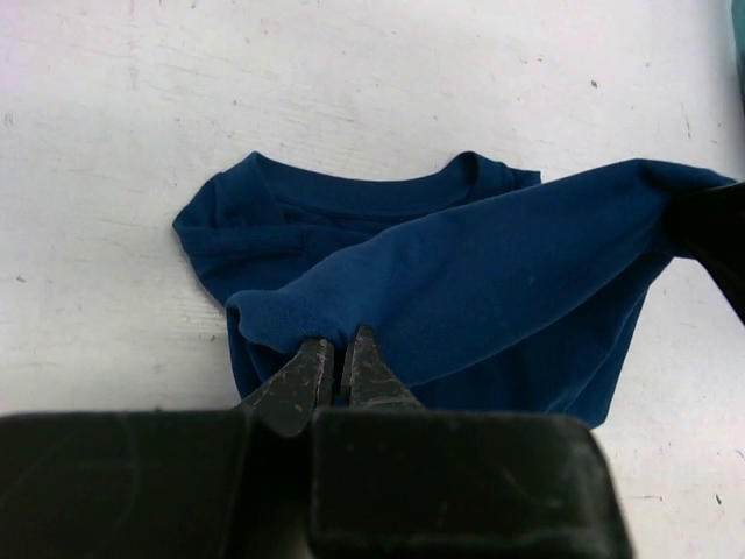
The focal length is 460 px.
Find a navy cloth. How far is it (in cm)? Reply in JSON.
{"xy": [497, 284], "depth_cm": 17.9}
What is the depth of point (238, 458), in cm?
4.0
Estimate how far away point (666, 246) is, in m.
0.186
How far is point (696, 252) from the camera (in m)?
0.173
